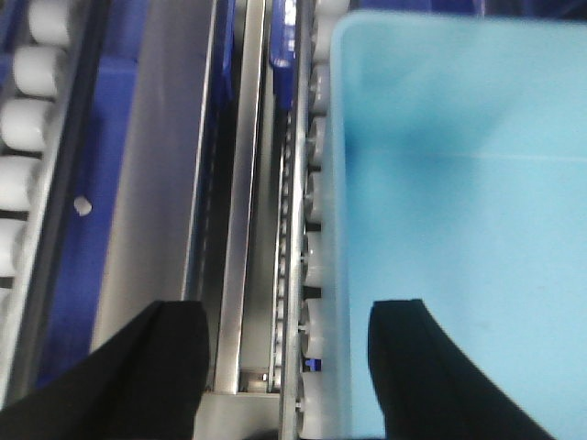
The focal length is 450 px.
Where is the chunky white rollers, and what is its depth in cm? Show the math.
Pixel: (27, 74)
Opposite edges: (39, 46), (39, 96)
Size in the image = 96 - 46 = 50 px
True size: about 3.0 cm
Depth = focal length * true size / size in the image = 450 * 3.0 / 50 = 27.0 cm
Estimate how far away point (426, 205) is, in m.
0.245
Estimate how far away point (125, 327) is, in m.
0.097
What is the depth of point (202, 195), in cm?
24.0
